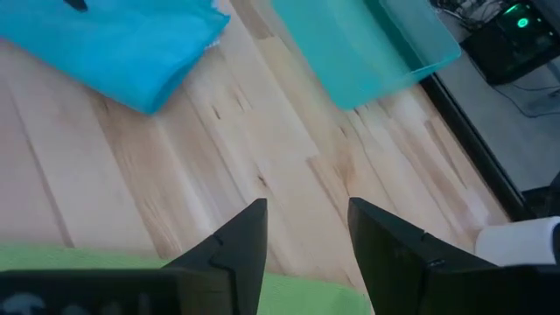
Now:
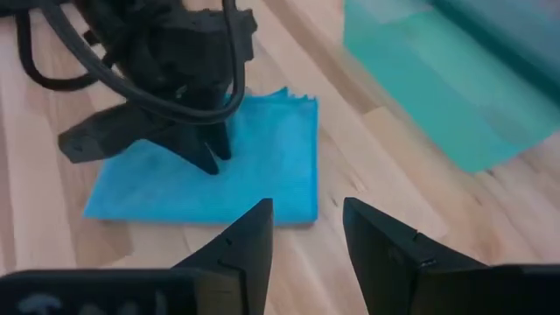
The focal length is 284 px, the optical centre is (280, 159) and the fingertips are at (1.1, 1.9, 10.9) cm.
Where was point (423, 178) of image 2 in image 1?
[304, 107]
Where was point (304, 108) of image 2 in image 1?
[211, 19]
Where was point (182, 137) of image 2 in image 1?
out of view
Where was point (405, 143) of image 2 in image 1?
[292, 73]
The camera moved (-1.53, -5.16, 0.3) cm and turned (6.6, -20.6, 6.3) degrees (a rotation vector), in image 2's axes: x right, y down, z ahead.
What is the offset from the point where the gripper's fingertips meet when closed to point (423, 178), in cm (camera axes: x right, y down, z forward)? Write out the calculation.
Same point in image 1: (304, 107)
Lens distortion: small
Without the rotation = (304, 107) rotated by (-6.6, 20.6, -6.3) degrees = (409, 129)
Disparity in y = 129 − 178 = -49 px
Pixels from centre = 129 − 159 = -30 px
Depth = (focal length × move down − pixels from centre × move ahead) ÷ disparity = (284 × (-5.16) − (-30) × 0.3) ÷ (-49) = (-1465.44 − (-9)) ÷ (-49) = -1456.44 ÷ (-49) = 29.7 cm
Right of the camera ≈ 15.1 cm
Down from the camera ≈ 2.1 cm
Offset = (right, down, depth) − fingertips = (15.1, 2.1, 29.7) − (1.1, 1.9, 10.9) = (14.0, 0.2, 18.8) cm
If I closed now, would that point be between the fingertips? no
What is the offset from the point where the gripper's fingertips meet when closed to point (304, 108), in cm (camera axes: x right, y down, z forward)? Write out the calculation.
Same point in image 1: (211, 19)
Lens distortion: small
Without the rotation = (211, 19) rotated by (-6.6, 20.6, -6.3) degrees = (303, 63)
Disparity in y = 63 − 108 = -45 px
Pixels from centre = 63 − 159 = -96 px
Depth = (focal length × move down − pixels from centre × move ahead) ÷ disparity = (284 × (-5.16) − (-96) × 0.3) ÷ (-45) = (-1465.44 − (-28.8)) ÷ (-45) = -1436.64 ÷ (-45) = 31.9 cm
Right of the camera ≈ 2.8 cm
Down from the camera ≈ -5.6 cm
Offset = (right, down, depth) − fingertips = (2.8, -5.6, 31.9) − (1.1, 1.9, 10.9) = (1.7, -7.5, 21.0) cm
If I closed now, would that point be between the fingertips? no
